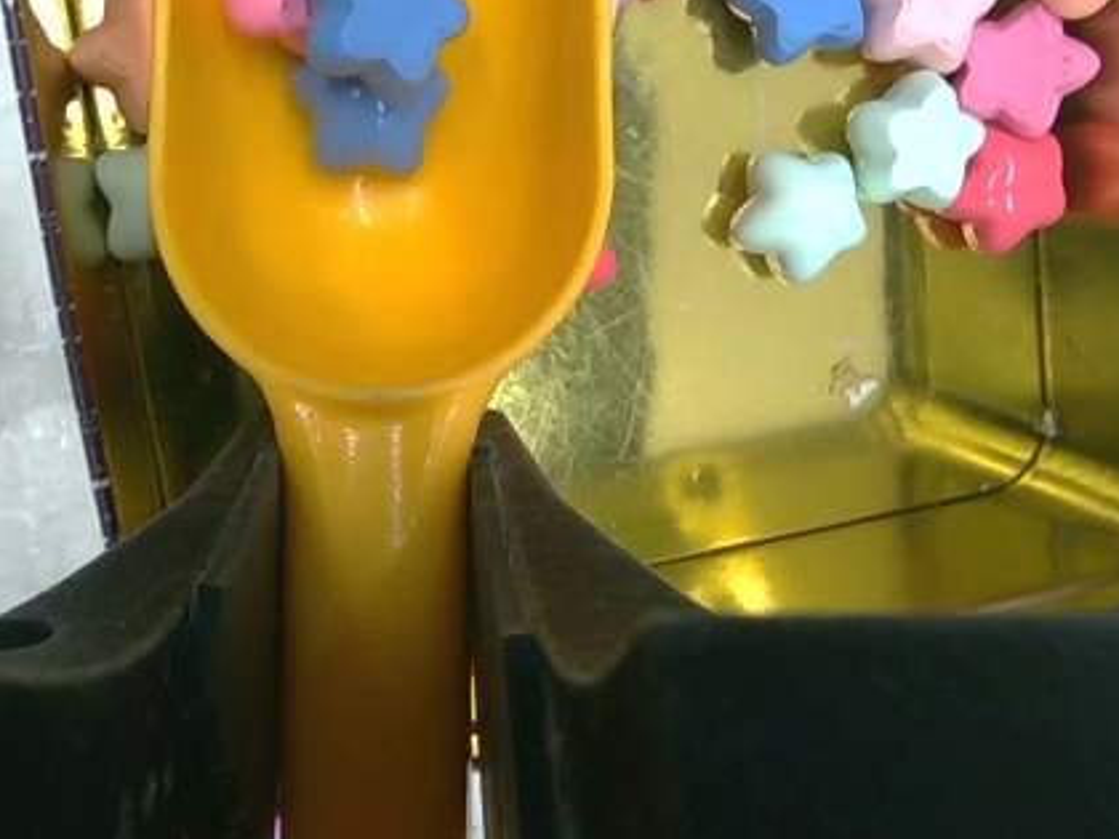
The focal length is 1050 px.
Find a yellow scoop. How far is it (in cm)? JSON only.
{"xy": [379, 299], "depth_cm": 14.0}
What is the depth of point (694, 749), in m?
0.034
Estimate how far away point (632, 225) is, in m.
0.186
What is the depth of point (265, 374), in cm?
12.1
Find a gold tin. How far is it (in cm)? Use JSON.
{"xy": [936, 427], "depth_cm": 19.9}
